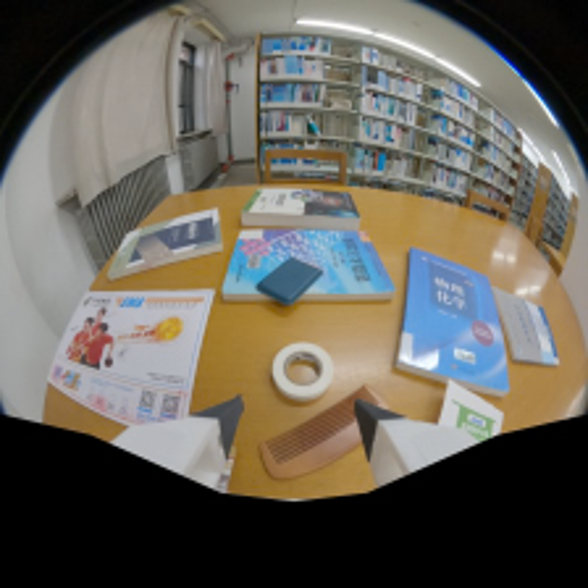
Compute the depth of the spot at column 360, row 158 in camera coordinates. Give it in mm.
2013 millimetres
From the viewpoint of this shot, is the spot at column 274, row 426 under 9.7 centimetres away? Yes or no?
no
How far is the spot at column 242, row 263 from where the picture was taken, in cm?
36 centimetres
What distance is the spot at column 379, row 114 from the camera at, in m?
1.63 metres
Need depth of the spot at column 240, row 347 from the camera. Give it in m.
0.27 metres
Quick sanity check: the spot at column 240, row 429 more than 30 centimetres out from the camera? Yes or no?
no
